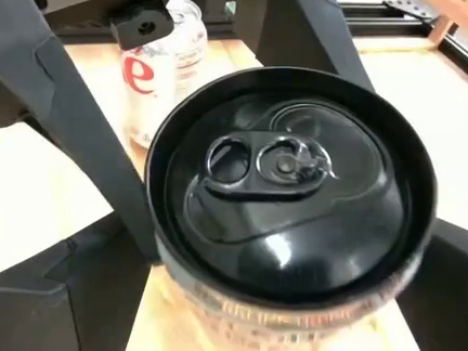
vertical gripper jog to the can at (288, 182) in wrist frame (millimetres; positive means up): 25
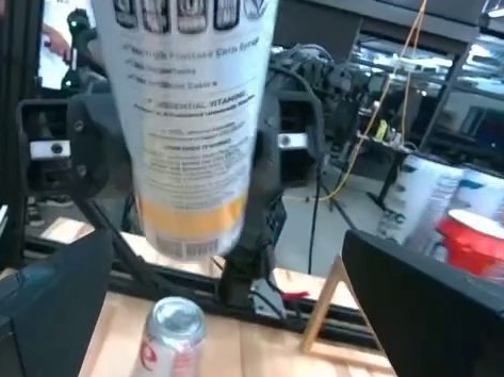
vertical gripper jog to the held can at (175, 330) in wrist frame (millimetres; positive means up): -191
